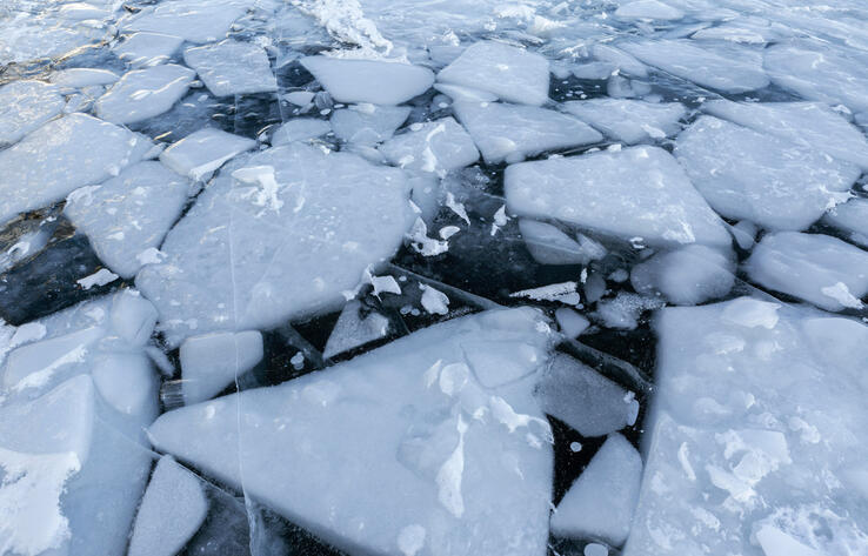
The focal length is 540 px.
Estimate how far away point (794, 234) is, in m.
1.891
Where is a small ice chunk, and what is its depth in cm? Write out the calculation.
Position in the image: (616, 196)
Endpoints: (503, 178), (722, 222)
Size in the image = sqrt((722 - 503)^2 + (222 - 178)^2) = 223 px
Real size ≈ 83.7 cm
Distance = focal length * real size / size in the image = 540 * 83.7 / 223 = 202.7 cm
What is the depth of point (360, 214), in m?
1.937
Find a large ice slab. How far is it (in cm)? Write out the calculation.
Position in the image: (275, 241)
Endpoints: (153, 300), (405, 180)
Size in the image = sqrt((405 - 153)^2 + (300 - 180)^2) = 279 px
Real size ≈ 96.5 cm
Distance = focal length * real size / size in the image = 540 * 96.5 / 279 = 186.8 cm
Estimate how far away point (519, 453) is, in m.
1.351
